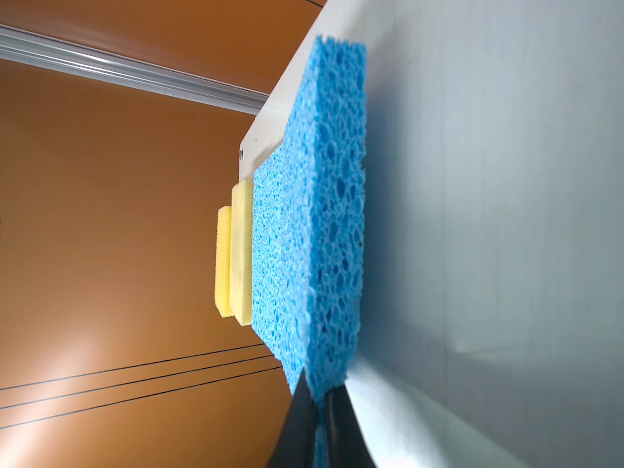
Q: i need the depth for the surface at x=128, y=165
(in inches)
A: 23.9
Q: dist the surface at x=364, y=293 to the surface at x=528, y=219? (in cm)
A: 6.1
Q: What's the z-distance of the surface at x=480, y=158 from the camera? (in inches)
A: 2.4
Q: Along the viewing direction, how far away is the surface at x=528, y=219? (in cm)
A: 5.2
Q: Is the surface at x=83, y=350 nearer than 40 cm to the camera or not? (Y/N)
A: N
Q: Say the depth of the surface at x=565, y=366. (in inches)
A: 1.9
